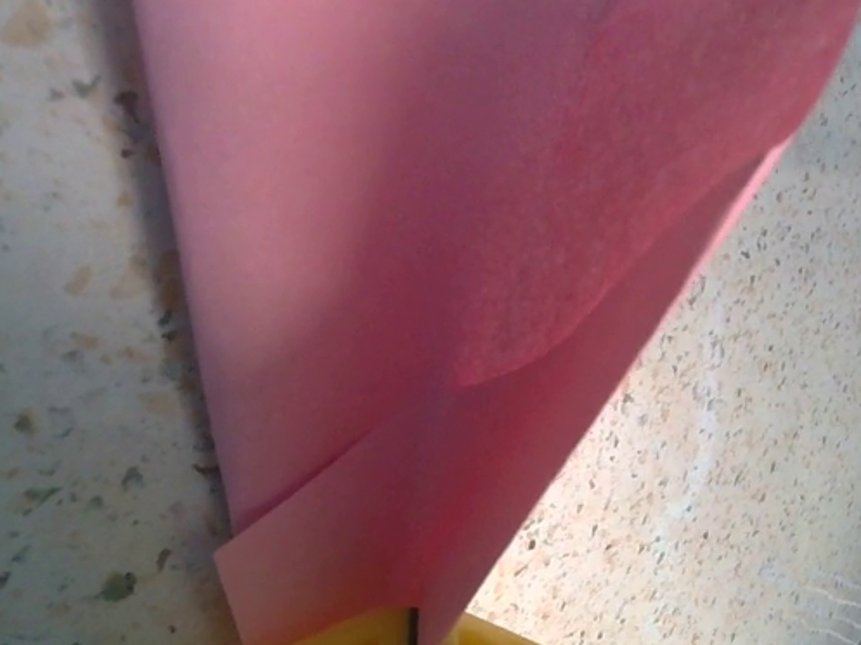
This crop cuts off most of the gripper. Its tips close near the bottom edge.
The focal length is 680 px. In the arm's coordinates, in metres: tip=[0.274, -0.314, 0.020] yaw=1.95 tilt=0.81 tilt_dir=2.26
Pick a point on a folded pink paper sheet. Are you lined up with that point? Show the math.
Folded pink paper sheet: at (463, 240)
Spot straight below the gripper: (368, 612)
Gap right in the image ~ 0.004 m
Gap up in the image ~ 0.053 m
Image right, in the arm's axes = (cos(yaw), sin(yaw)) = (cos(1.95), sin(1.95)) = (-0.370, 0.929)
Image up, in the arm's axes = (-sin(yaw), cos(yaw)) = (-0.929, -0.370)
Move = gap right * image right + gap up * image up = 0.004 * (-0.370, 0.929) + 0.053 * (-0.929, -0.370) = (-0.051, -0.016) m
Target = tip + move = (0.274, -0.314) + (-0.051, -0.016) = (0.223, -0.330) m
Distance to move = sqrt((-0.051)**2 + (-0.016)**2) = 0.053 m
Lined up (within 0.02 m)? 0.053 >= 0.02, so no
